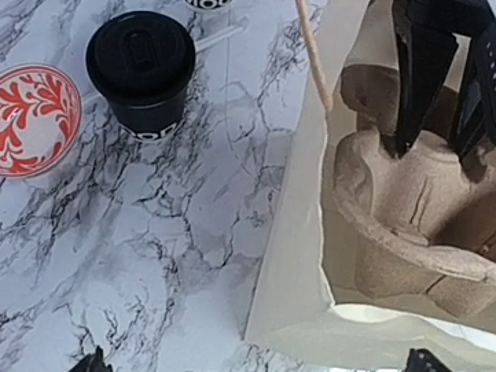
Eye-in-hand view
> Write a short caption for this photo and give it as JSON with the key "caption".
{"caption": "A black gripper at a cardboard cup carrier in a pale container, beside a lidded black cup"}
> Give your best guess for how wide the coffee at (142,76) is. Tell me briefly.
The span of the coffee at (142,76) from edge to edge is 3.3 inches.
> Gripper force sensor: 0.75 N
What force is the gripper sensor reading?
The gripper force sensor reads 0.75 N.
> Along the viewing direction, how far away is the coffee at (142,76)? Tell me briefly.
From the lens, the coffee at (142,76) is about 13.3 inches away.
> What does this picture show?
It shows a black gripper at a brown cardboard cup carrier inside a pale container, with a black lidded cup and a red and white patterned dish on a marbled surface.
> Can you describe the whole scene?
A white surface with grey marbling holds a black cup with a lid and a round red and white patterned dish on the left. On the right, a pale open container holds a brown moulded cardboard cup carrier, with black gripper fingers reaching in from the top. Part of another dark cup can be seen at the top edge.
